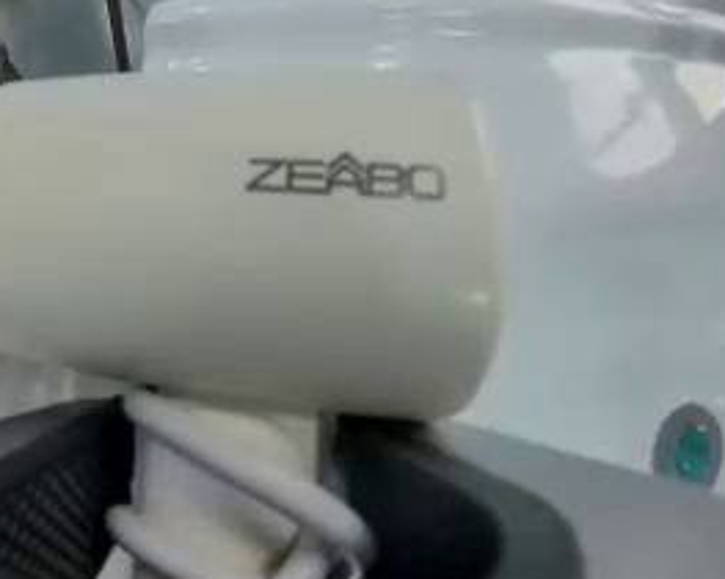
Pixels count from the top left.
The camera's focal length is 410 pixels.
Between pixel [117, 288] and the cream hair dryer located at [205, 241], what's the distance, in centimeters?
Around 1.7 centimeters.
